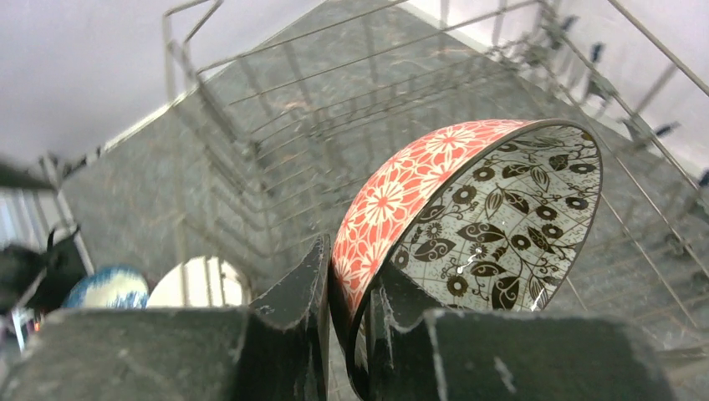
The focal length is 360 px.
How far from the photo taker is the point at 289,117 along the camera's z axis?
0.622 metres

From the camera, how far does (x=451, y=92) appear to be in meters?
0.587

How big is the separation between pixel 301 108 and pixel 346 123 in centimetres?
9.5

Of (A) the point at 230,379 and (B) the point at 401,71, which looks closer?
(A) the point at 230,379

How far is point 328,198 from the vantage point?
533 millimetres

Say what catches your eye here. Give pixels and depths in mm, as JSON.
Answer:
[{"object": "red flowered bowl", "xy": [469, 217], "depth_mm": 171}]

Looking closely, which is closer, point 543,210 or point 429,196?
point 429,196

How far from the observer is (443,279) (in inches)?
6.91

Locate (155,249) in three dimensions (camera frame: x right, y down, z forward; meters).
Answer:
(-0.299, 0.072, 0.543)

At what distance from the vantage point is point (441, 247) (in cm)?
17.4

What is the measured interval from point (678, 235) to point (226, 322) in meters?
0.564

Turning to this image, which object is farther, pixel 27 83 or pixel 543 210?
pixel 27 83

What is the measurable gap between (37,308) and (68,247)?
0.111 m

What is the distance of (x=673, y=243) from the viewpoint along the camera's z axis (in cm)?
42.7

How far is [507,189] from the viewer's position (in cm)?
16.0

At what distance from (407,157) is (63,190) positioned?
29.10 inches

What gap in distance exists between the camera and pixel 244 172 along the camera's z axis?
1.909 ft

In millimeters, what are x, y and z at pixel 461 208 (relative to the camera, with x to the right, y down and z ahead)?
(50, 3, 168)
